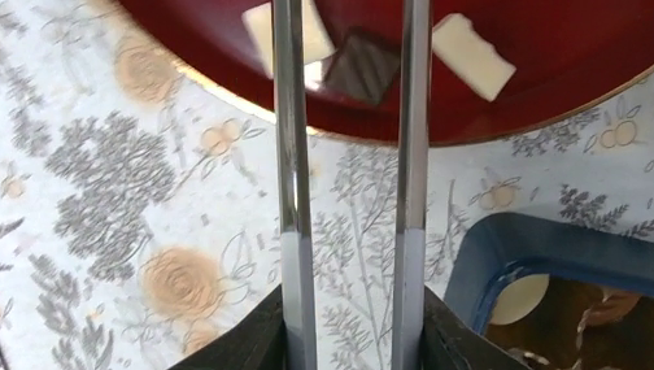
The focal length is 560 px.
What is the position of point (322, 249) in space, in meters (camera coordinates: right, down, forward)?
(-0.002, 0.032, 0.273)

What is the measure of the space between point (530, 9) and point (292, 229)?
0.565 feet

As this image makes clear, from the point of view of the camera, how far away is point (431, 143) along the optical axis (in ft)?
0.74

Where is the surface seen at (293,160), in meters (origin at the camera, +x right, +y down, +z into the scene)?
(-0.006, -0.005, 0.108)

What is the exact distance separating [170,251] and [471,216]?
0.15m

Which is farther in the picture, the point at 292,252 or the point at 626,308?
the point at 626,308

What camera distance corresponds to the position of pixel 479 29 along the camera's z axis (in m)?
0.23

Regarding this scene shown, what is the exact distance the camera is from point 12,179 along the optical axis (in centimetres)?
27.4

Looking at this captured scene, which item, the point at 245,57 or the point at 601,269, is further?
the point at 245,57

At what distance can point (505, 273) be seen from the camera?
21.2 centimetres

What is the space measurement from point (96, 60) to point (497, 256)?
0.19 metres

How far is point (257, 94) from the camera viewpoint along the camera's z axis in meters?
0.23

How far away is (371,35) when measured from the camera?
9.13 inches

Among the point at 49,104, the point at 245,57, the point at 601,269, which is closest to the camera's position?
the point at 601,269

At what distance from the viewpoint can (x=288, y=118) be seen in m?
0.11

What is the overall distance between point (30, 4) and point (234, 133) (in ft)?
0.33

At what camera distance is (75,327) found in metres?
0.30

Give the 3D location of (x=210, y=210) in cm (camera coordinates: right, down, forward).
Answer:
(-5.5, 1.3, 27.1)

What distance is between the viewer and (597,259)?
220mm

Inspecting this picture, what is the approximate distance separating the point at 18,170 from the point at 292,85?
21.4cm

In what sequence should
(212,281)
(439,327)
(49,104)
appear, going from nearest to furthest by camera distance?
(439,327) < (49,104) < (212,281)

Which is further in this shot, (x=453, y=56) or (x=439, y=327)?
(x=453, y=56)

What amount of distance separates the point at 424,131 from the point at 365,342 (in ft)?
0.65
